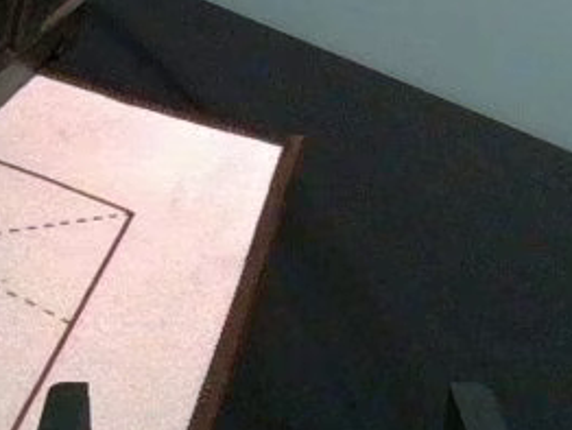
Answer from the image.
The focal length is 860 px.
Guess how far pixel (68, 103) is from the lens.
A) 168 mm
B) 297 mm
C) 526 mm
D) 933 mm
B
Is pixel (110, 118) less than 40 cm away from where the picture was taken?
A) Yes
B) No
A
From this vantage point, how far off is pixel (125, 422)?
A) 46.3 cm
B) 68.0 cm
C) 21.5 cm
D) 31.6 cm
C
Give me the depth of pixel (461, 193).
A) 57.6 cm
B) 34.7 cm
B
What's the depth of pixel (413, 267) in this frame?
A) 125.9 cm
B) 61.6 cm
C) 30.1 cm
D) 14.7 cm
C
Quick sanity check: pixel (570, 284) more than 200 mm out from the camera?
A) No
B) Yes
B
